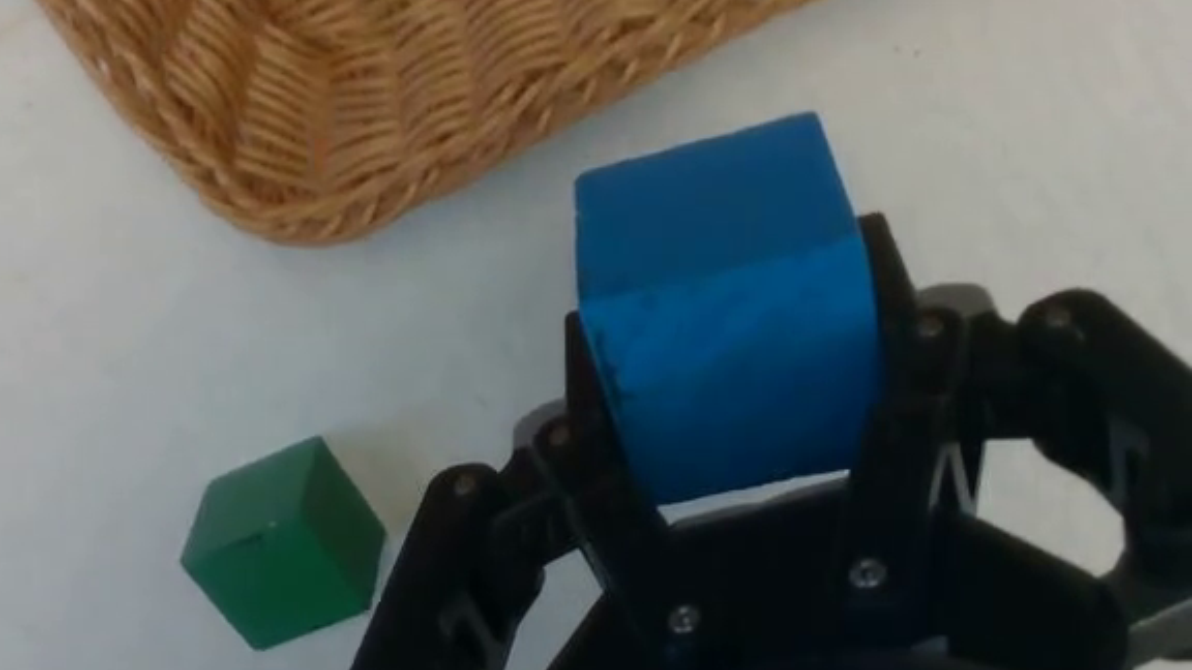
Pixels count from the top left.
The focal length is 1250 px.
Counting pixel columns from the left edge, does the green block at pixel x=284, y=546 come before the middle column?
Yes.
Would a person facing the camera need to reach to their right to get the wicker basket at pixel x=319, y=102?
Yes.
